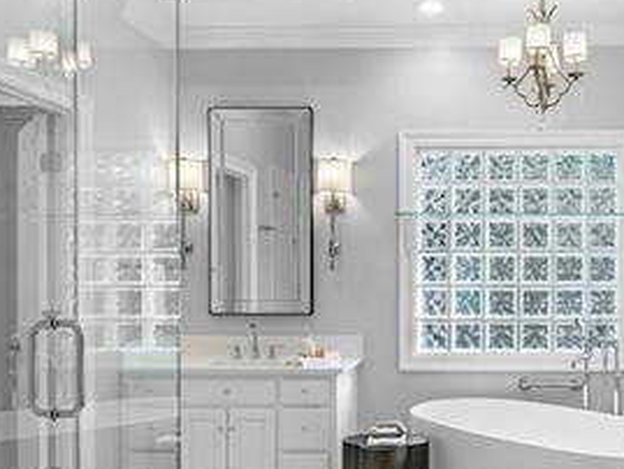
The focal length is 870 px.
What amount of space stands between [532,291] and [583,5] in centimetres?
162

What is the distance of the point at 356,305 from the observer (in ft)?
16.4

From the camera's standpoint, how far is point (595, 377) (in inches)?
182

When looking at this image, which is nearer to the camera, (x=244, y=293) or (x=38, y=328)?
(x=38, y=328)

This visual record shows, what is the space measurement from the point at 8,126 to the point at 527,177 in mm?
3150

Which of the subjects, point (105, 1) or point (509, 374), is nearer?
point (105, 1)

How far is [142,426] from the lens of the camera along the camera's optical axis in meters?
2.74

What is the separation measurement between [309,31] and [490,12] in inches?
42.3

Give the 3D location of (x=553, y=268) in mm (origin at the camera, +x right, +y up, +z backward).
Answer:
(1386, -194, -4861)

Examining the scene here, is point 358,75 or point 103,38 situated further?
point 358,75

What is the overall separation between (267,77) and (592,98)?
1.87 m

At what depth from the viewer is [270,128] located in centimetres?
512

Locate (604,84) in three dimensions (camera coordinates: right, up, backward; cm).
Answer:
(164, 85, -471)

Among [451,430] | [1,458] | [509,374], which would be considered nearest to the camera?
[1,458]

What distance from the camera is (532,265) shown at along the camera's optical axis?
16.1ft

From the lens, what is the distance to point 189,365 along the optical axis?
4.85 meters

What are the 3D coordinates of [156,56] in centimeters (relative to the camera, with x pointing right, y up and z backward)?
(-48, 56, -290)

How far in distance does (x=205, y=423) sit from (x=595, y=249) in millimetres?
2325

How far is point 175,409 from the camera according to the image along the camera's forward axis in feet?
9.54

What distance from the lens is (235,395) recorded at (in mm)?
4609

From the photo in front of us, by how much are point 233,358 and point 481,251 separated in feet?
5.00

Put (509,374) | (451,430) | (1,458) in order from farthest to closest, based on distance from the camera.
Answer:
(509,374) > (451,430) > (1,458)

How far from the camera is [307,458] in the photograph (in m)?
4.50
